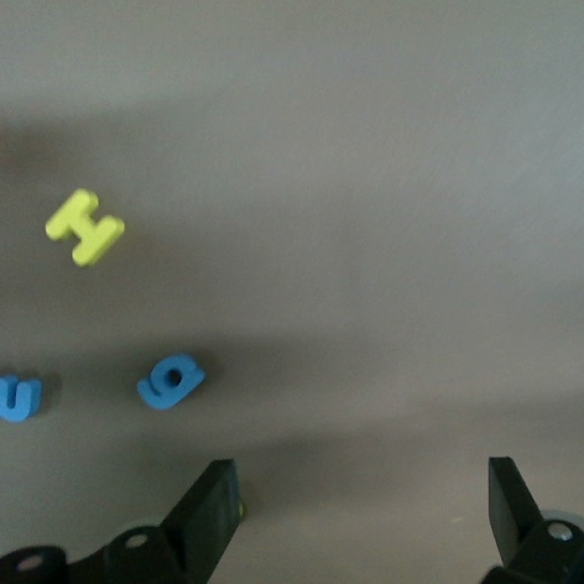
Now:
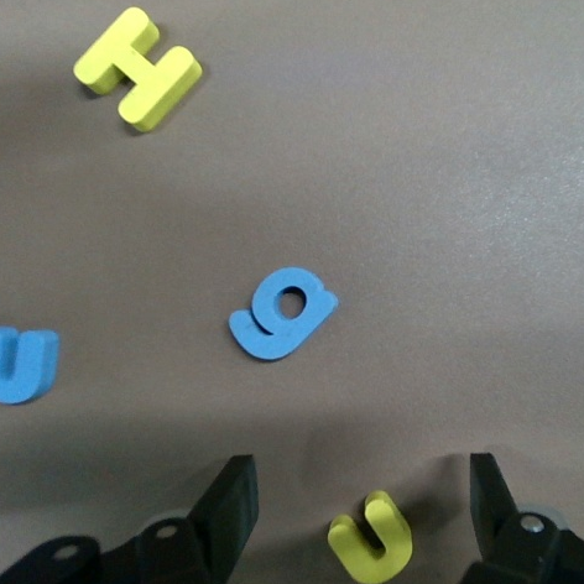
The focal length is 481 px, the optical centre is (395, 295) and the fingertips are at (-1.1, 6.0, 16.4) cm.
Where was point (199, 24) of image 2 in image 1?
[125, 192]
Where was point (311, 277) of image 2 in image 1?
[187, 361]
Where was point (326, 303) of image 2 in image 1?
[195, 378]
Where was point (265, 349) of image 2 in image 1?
[157, 404]
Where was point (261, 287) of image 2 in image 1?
[155, 368]
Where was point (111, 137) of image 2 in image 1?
[69, 267]
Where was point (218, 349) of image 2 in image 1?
[131, 400]
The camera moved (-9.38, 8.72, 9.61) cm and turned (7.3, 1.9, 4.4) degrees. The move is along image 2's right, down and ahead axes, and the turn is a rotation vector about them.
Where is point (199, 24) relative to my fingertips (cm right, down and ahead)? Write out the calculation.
Same point in image 1: (125, 192)
Lens distortion: small
Corrected for the turn = (125, 192) rotated by (-7.3, -1.9, -4.4) degrees = (103, 275)
Parallax in y = 275 - 24 = 251 px
Pixels from centre = 275 - 295 = -20 px
Depth = (focal length · move down - pixels from centre · move ahead) / parallax = (481 · 8.72 - (-20) · 9.61) / 251 = (4194.32 - (-192.2)) / 251 = 4386.52 / 251 = 17.5 cm
Right of the camera ≈ -7.2 cm
Down from the camera ≈ -10.0 cm
Offset = (right, down, depth) - fingertips = (-7.2, -10.0, 17.5) - (-1.1, 6.0, 16.4) = (-6.1, -16.0, 1.1) cm
Would closing now pinch that exact spot? no
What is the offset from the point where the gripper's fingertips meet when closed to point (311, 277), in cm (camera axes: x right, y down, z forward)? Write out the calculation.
Same point in image 1: (187, 361)
Lens distortion: small
Corrected for the turn = (187, 361) rotated by (-7.3, -1.9, -4.4) degrees = (170, 444)
Parallax in y = 444 - 277 = 167 px
Pixels from centre = 444 - 295 = 149 px
Depth = (focal length · move down - pixels from centre · move ahead) / parallax = (481 · 8.72 - 149 · 9.61) / 167 = (4194.32 - 1431.89) / 167 = 2762.43 / 167 = 16.5 cm
Right of the camera = (x - centre x) · depth / focal length = (311 - 395) · 16.5 / 481 = -2.9 cm
Down from the camera = (y - centre y) · depth / focal length = (277 - 295) · 16.5 / 481 = -0.6 cm
Offset = (right, down, depth) - fingertips = (-2.9, -0.6, 16.5) - (-1.1, 6.0, 16.4) = (-1.8, -6.6, 0.1) cm
Would closing now pinch that exact spot? no
